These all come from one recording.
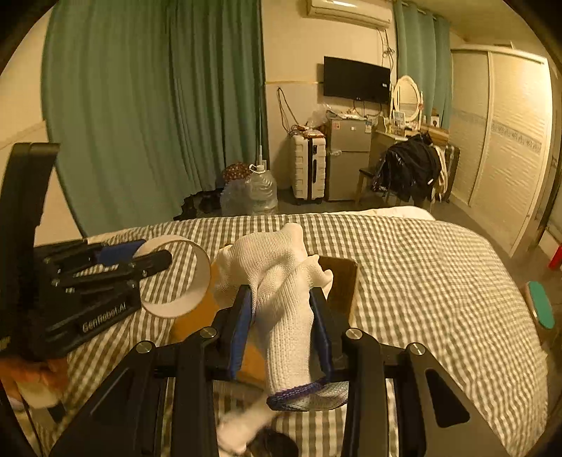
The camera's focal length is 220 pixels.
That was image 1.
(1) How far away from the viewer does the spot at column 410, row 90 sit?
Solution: Roughly 64.2 inches from the viewpoint.
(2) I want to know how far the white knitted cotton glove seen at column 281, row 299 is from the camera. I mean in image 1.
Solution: Around 4.1 inches.
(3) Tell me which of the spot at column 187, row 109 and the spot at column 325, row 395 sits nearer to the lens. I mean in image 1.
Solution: The spot at column 325, row 395 is closer.
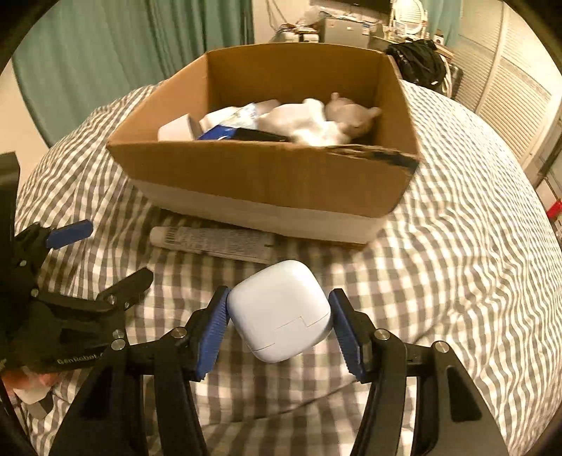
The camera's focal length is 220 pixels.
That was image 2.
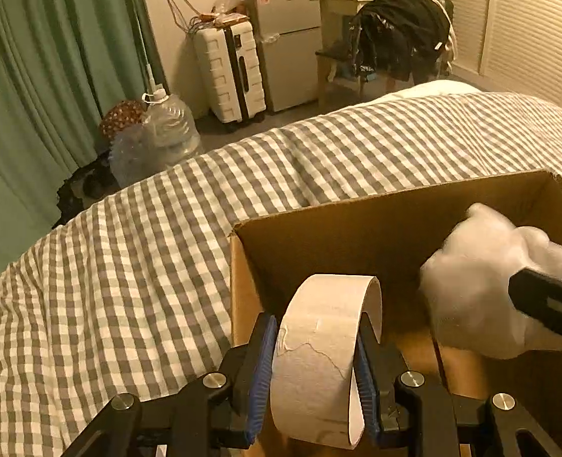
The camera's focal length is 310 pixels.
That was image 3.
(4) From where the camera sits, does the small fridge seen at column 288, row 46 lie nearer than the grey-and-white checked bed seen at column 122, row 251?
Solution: no
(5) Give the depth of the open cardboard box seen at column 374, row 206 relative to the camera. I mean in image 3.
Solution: It's 6.6 inches away.
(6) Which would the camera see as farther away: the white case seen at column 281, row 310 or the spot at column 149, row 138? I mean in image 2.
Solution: It would be the spot at column 149, row 138.
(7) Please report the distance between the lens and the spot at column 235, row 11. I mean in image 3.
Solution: It's about 54.3 inches away.
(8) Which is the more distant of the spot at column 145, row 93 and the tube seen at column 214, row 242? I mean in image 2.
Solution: The spot at column 145, row 93 sits farther back.
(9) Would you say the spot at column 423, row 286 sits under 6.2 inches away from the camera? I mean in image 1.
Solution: no
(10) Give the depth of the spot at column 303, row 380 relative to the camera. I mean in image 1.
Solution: Maybe 2.9 inches.
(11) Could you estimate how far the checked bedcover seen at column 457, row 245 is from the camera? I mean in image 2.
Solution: It's about 6.4 inches away.
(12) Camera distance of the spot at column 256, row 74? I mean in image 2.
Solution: About 9.1 inches from the camera.
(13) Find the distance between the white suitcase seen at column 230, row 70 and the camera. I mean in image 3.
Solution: The white suitcase seen at column 230, row 70 sits about 56.0 inches away.
